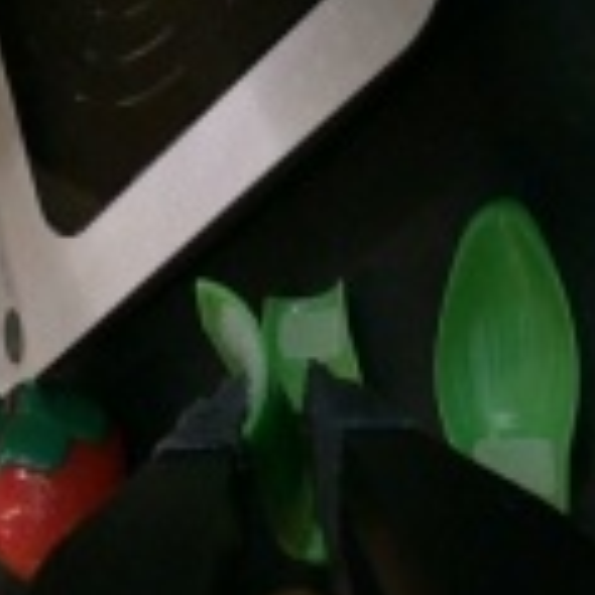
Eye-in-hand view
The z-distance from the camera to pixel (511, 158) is 21.2 centimeters.
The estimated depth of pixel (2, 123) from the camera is 25.2 centimeters.
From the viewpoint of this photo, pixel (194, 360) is 24.9 centimeters away.
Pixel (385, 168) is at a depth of 22.7 centimeters.
